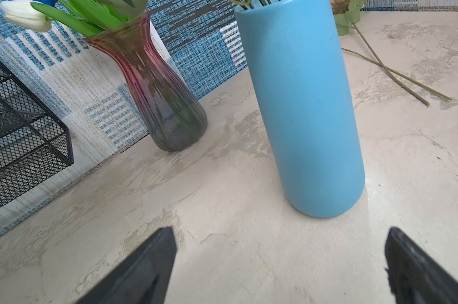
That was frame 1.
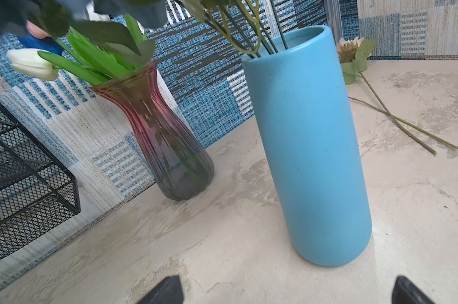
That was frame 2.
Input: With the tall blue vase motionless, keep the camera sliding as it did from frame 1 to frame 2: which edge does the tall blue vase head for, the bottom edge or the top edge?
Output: the bottom edge
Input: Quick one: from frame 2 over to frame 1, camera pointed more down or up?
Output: down
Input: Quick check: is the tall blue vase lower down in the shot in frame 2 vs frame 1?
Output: yes
